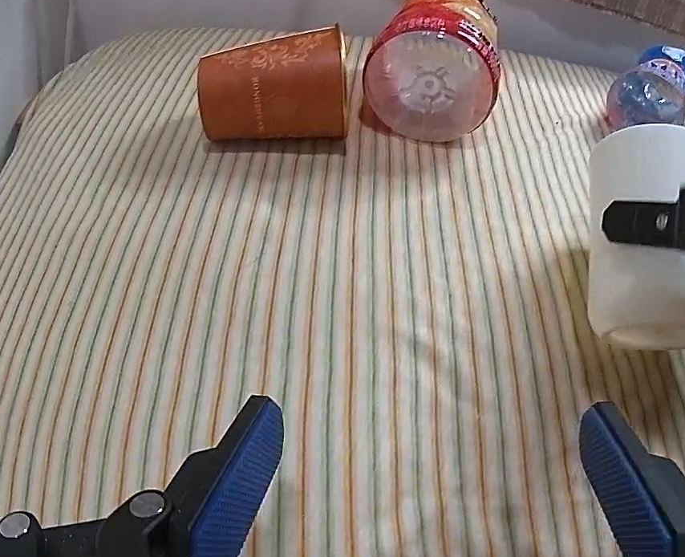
> How far is the orange paper cup located at (271, 86) away from the red-label bottle located at (431, 71)?
9.3 centimetres
> Compute the depth of the red-label bottle located at (431, 71) in camera coordinates.
26.8 centimetres
> Compared with the point at (586, 141), is the point at (395, 316) farther from the camera?
no
> how far the point at (50, 81) from the point at (574, 123)
44.2 centimetres
> Please report the distance between the lens and the orange paper cup located at (271, 86).
25.6 centimetres
> Need the closer of the point at (524, 209) and the point at (143, 299) to the camera.
the point at (143, 299)
> Quick one: depth of the point at (431, 280)?
24.2 centimetres
